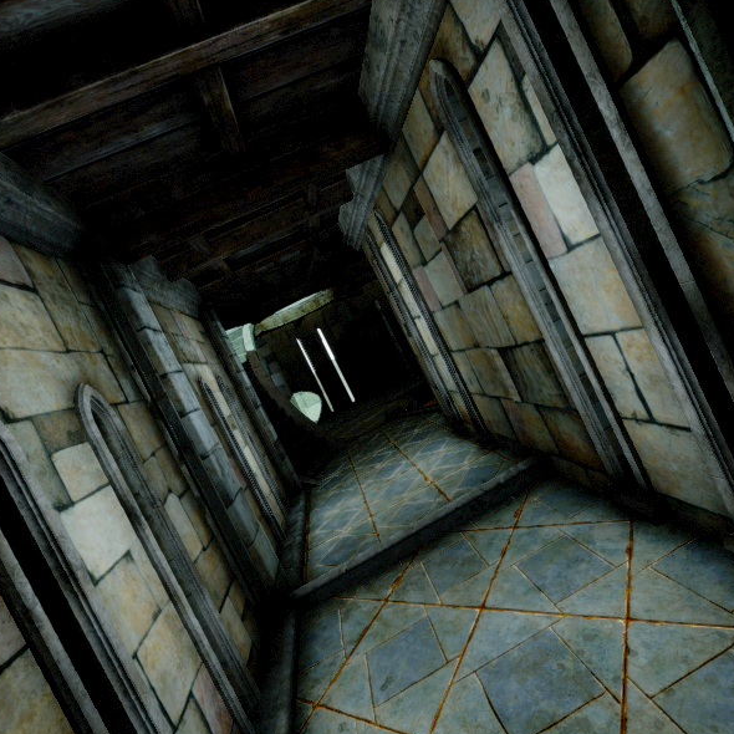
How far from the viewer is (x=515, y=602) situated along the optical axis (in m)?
2.86

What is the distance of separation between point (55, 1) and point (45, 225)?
1563 mm

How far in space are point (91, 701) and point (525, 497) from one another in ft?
12.0

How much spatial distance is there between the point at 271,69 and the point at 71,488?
3.29m

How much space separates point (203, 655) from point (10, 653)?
136 cm

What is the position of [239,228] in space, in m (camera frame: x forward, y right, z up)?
(5.52, -1.79, 1.95)

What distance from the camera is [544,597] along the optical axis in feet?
9.15

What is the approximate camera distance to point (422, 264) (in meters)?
5.01

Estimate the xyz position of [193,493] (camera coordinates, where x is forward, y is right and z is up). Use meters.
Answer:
(3.52, -1.54, -1.12)

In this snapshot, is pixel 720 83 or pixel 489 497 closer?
pixel 720 83

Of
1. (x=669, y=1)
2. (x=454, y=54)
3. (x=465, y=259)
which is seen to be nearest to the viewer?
(x=669, y=1)

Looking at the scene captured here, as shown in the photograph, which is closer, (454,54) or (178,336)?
(454,54)

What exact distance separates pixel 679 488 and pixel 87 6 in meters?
4.51

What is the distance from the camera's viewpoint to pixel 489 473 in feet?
16.2

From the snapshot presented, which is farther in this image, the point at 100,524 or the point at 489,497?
the point at 489,497

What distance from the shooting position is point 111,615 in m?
1.99

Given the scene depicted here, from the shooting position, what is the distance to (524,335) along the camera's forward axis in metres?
3.55

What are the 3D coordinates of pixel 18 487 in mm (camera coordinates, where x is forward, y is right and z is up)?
(1783, -1584, -542)

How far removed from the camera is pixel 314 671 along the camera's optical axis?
313cm

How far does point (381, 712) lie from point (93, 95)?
4.10 meters

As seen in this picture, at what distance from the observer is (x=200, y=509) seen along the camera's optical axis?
139 inches

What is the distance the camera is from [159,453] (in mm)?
3270

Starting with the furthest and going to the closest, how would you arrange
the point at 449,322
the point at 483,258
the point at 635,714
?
the point at 449,322 > the point at 483,258 > the point at 635,714
